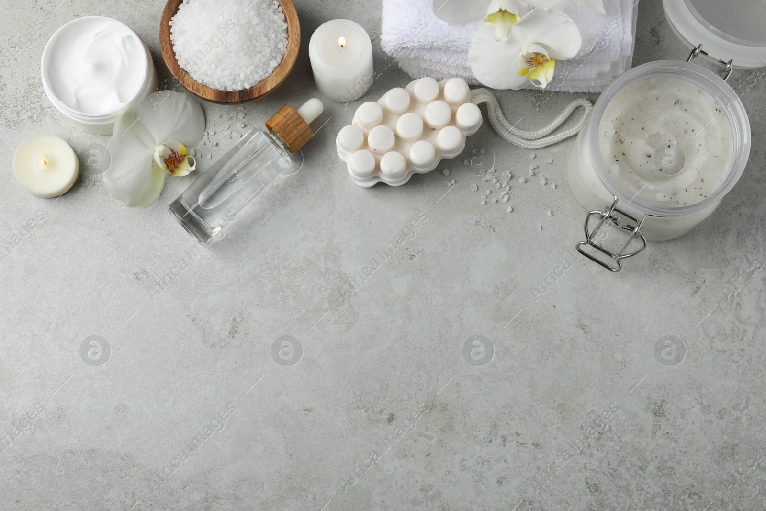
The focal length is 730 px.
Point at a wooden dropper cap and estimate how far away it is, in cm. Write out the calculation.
Location: (295, 123)
Endpoints: (279, 137), (321, 102)
Size in the image = √((321 - 279)² + (137 - 102)²) = 55 px
Physical size ≈ 3.6 cm
Depth = focal length · physical size / size in the image = 730 · 3.6 / 55 = 47.8 cm
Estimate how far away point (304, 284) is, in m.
0.50
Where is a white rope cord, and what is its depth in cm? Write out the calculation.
Location: (529, 135)
Endpoints: (471, 101), (580, 129)
Size in the image = √((580 - 471)² + (129 - 101)²) = 113 px
Physical size ≈ 7.7 cm
Depth = focal length · physical size / size in the image = 730 · 7.7 / 113 = 49.7 cm
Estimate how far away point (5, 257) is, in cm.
50.9
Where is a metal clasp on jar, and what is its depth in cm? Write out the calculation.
Location: (619, 223)
Endpoints: (588, 258), (647, 214)
Size in the image = √((647 - 588)² + (258 - 214)²) = 74 px
Physical size ≈ 4.8 cm
Depth = focal length · physical size / size in the image = 730 · 4.8 / 74 = 47.4 cm
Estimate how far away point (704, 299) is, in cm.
49.8
